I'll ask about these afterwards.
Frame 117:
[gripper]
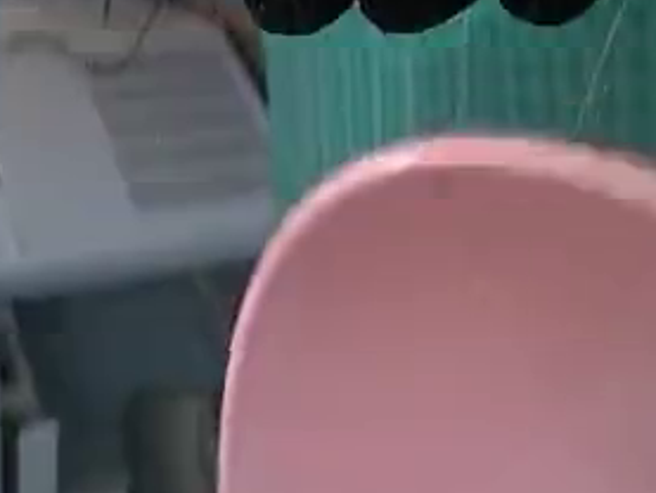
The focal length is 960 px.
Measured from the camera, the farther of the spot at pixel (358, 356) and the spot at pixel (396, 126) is the spot at pixel (396, 126).
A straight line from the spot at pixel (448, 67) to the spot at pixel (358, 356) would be 19.9 cm long.
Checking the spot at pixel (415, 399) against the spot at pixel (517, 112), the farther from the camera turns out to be the spot at pixel (517, 112).
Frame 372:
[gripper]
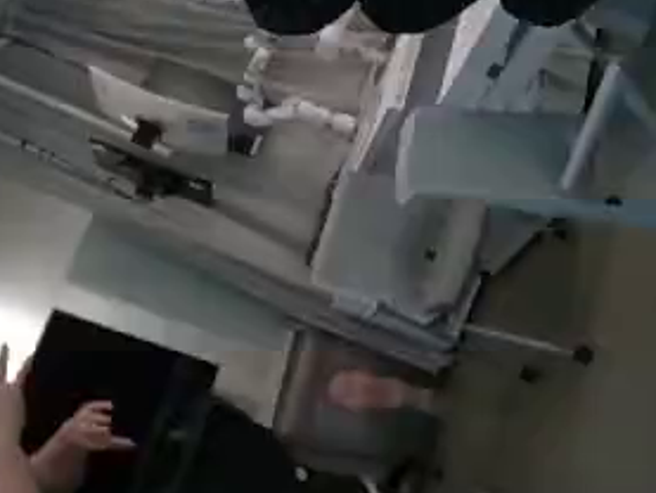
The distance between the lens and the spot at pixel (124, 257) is 442.4 cm.
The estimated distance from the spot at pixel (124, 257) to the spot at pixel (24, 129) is 74.0 cm.
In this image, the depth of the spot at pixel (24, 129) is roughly 424.2 cm.
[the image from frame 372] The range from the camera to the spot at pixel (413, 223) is 309.8 cm.
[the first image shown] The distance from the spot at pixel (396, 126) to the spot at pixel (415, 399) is 21.5 cm.
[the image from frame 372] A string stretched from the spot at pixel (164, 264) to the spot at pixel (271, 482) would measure 183.9 cm.
